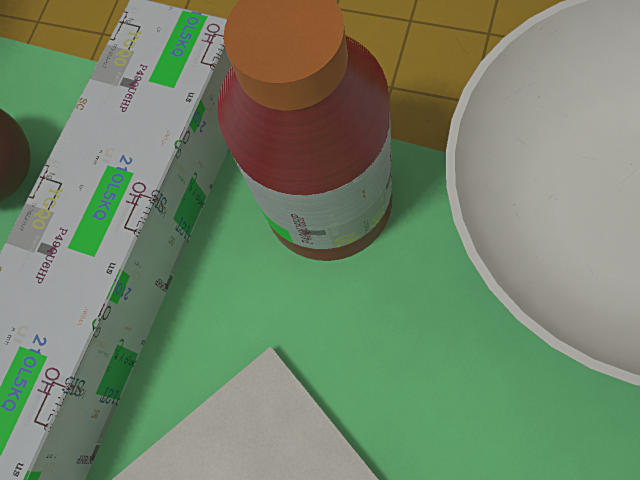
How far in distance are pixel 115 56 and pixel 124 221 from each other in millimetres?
67

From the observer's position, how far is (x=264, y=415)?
24.0 cm

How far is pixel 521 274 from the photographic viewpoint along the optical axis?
23.7 cm

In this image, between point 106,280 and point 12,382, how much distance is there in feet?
0.14

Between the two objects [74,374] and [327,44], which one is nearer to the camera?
[327,44]

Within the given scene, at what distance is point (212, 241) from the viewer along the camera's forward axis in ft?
0.89

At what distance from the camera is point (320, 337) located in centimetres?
25.3

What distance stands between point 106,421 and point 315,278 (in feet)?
0.30

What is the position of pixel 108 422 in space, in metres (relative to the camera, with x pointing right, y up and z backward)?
(-0.078, -0.067, -0.249)

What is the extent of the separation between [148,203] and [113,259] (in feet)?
0.07

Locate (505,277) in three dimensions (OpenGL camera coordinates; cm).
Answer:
(6.2, -1.3, -22.9)

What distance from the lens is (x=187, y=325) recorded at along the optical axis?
26.0 cm

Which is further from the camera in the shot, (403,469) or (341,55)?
(403,469)

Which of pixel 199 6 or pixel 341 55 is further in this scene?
pixel 199 6

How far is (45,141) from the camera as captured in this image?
0.29 m

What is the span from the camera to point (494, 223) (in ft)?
0.80

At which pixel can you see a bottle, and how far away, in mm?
(308, 125), 179 mm

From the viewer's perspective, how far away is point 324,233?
233mm
